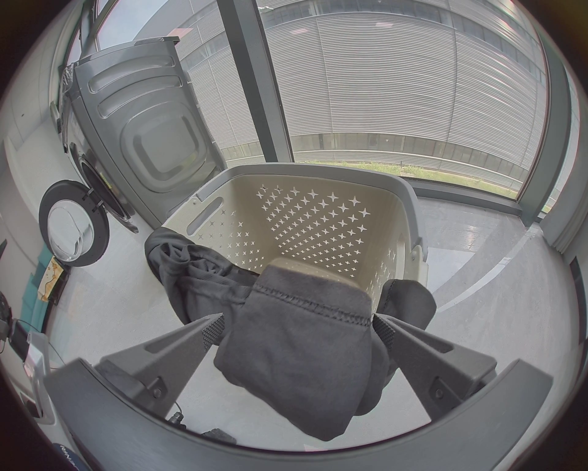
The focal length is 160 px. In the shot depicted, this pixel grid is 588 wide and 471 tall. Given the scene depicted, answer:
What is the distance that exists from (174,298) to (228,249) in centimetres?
24.5

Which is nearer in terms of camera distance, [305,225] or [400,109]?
[305,225]

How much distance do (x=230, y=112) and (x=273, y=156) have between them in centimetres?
35.2

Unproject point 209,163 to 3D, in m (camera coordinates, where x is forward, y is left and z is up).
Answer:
(0.543, 0.325, 0.277)

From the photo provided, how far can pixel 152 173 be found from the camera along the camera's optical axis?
34.3cm

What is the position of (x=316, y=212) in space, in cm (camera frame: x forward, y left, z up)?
(33.4, -4.9, 4.9)

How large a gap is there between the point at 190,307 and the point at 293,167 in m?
0.28

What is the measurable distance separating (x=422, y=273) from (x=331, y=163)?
0.78 m

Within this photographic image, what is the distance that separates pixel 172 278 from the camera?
5.79 inches

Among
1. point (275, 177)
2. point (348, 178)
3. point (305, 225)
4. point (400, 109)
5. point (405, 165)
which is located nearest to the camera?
point (348, 178)

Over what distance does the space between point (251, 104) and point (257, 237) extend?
1.730 feet

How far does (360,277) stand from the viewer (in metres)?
0.41

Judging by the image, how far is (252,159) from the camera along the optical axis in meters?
0.86

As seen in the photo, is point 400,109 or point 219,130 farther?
point 219,130

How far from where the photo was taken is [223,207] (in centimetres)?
35.0

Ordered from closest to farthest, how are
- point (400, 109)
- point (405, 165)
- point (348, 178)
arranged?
point (348, 178) → point (400, 109) → point (405, 165)

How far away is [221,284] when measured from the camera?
0.15 meters

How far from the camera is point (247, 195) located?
37.6 cm

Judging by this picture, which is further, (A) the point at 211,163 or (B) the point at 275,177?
(A) the point at 211,163

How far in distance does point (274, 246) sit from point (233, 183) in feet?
0.79

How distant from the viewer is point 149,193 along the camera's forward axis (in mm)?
348

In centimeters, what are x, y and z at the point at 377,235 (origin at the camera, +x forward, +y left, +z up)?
(27.5, -15.4, 0.0)

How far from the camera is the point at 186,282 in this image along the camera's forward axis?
0.497 ft
